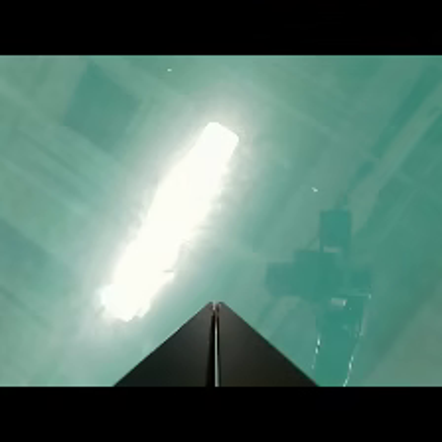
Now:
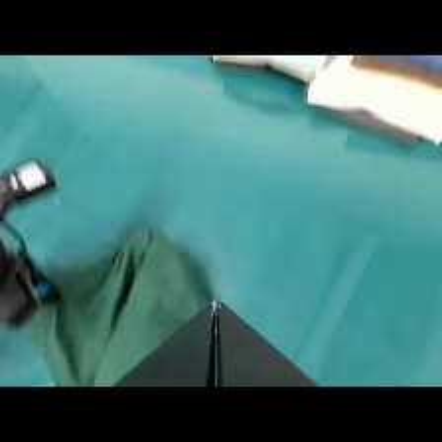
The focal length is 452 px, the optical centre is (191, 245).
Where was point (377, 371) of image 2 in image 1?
out of view
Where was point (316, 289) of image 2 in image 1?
out of view
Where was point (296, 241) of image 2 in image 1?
out of view
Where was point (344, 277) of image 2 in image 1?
out of view
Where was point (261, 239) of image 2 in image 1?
out of view
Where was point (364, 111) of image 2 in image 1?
out of view
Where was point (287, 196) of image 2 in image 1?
out of view
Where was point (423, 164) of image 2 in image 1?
out of view
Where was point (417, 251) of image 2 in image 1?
out of view
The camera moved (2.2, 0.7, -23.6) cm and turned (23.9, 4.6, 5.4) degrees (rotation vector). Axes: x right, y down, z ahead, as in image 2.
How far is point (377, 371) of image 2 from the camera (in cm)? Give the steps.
Match in image 1: out of view, so can't triangulate
Depth by eye ≈ 47.0 cm
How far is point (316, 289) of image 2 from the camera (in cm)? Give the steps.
Match in image 1: out of view, so can't triangulate
Depth by eye ≈ 50.6 cm
